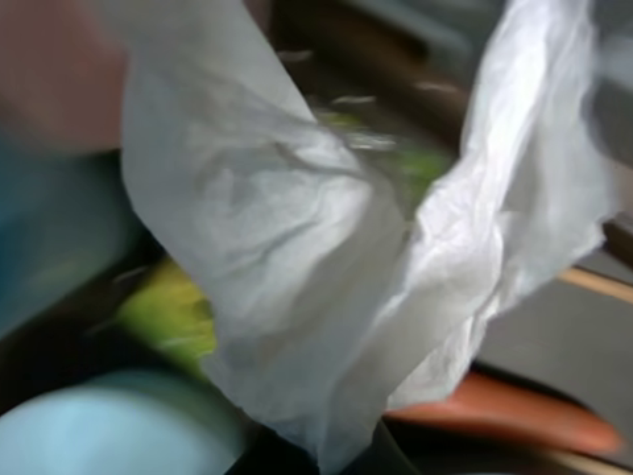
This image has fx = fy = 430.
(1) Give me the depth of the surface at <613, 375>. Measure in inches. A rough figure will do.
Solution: roughly 8 in
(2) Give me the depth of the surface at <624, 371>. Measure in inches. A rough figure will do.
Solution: roughly 8 in
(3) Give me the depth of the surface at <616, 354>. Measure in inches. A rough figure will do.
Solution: roughly 8 in
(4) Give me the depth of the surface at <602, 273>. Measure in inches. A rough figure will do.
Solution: roughly 7 in
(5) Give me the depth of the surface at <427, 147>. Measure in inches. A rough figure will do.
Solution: roughly 7 in
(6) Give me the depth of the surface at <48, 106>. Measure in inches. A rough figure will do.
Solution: roughly 4 in
